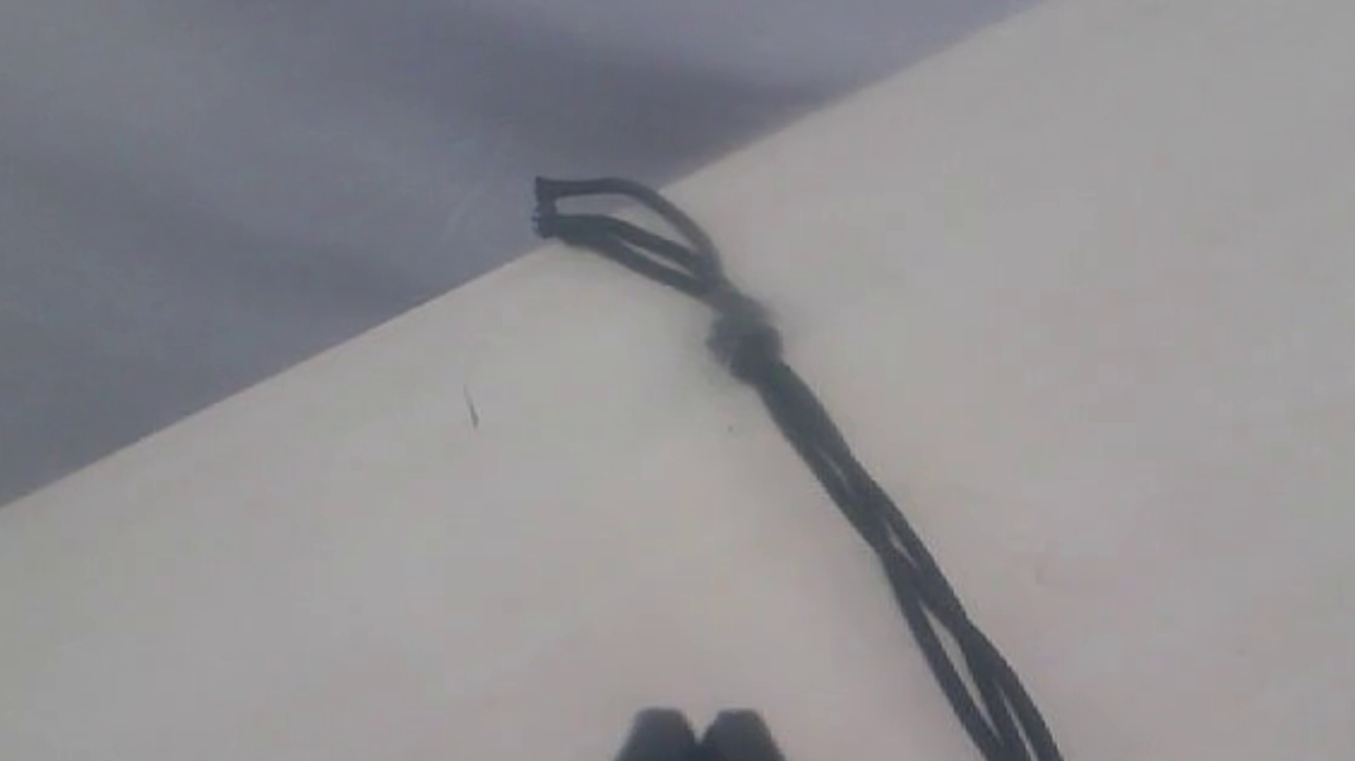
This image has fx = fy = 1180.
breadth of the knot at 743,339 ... 29 mm
